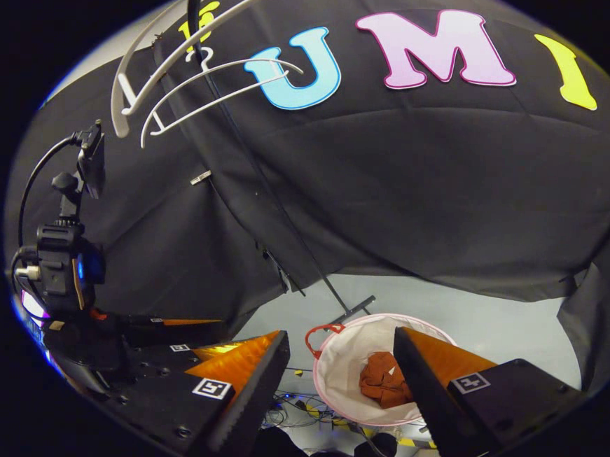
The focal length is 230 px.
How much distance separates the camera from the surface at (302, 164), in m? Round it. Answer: 0.75 m
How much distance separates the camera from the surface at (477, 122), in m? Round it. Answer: 0.36 m
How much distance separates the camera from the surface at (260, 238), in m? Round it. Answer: 1.16 m
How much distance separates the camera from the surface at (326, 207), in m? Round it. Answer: 0.83 m
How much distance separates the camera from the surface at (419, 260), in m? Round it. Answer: 0.79 m
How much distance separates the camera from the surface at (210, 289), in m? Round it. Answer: 1.35 m
